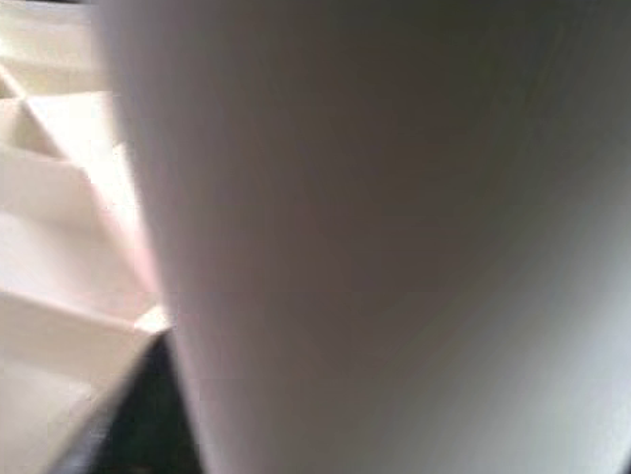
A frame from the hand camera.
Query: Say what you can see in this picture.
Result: A smooth, blurry grey surface fills most of the view, with part of a cream-coloured structure divided into sections at the left.
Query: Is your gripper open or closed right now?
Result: I can't tell, because no gripper fingers can be clearly made out in this view.
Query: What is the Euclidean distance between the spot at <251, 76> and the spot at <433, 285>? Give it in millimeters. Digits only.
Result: 23
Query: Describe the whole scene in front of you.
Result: A smooth grey object very close to the camera blocks most of the view and is too blurry to identify. To its left is a brightly lit, cream-coloured structure with raised dividers forming compartments. Something dark shows at the lower left, but it is too blurred to make out.
